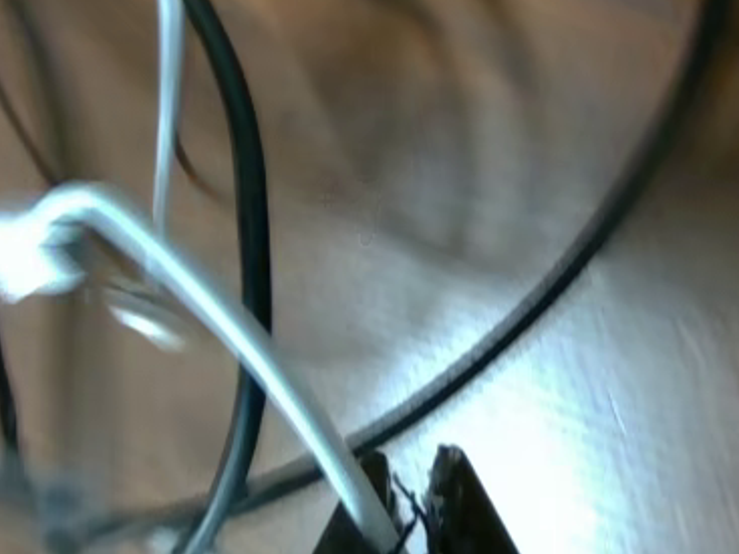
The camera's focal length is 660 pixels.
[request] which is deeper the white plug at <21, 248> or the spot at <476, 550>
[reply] white plug at <21, 248>
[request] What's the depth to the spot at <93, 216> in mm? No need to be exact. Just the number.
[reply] 195
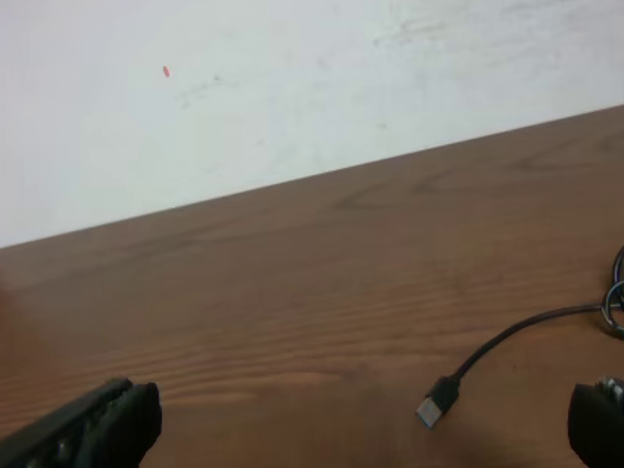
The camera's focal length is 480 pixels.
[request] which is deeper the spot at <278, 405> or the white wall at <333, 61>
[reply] white wall at <333, 61>
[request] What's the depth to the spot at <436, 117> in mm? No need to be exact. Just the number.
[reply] 573
